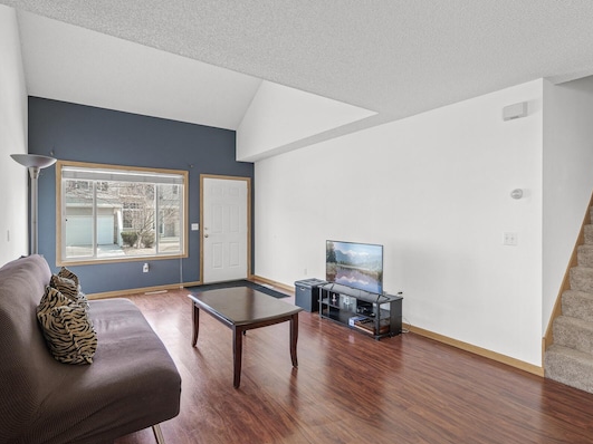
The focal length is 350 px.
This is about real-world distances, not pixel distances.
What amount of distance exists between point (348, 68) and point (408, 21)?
0.70m

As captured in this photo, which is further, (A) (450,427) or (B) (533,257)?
(B) (533,257)

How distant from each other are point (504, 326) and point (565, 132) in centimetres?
183

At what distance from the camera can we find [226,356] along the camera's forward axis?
322 cm

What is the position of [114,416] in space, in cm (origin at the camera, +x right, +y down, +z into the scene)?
(-88, 95, 175)

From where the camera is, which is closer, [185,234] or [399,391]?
[399,391]

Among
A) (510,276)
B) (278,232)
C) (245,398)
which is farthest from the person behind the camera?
(278,232)

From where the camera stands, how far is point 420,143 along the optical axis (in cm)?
370

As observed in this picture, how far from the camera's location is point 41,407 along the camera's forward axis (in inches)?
62.4

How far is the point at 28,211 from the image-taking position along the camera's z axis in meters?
5.07

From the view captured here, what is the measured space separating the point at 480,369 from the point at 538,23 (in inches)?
101

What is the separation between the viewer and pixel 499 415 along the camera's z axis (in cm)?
219

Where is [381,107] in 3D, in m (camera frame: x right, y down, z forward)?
(0.88, -1.18, 3.52)

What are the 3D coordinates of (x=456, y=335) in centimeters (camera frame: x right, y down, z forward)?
(159, 113, 336)

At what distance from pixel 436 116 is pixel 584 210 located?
5.65 feet

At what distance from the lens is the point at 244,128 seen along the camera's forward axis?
6494 mm

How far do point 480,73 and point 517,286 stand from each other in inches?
71.2

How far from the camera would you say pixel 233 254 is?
677cm

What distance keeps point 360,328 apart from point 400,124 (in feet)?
7.69

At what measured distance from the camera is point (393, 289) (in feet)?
13.2

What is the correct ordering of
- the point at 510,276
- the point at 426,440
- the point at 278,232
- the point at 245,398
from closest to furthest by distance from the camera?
1. the point at 426,440
2. the point at 245,398
3. the point at 510,276
4. the point at 278,232

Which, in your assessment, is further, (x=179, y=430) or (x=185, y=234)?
(x=185, y=234)

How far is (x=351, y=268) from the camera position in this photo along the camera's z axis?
396 centimetres
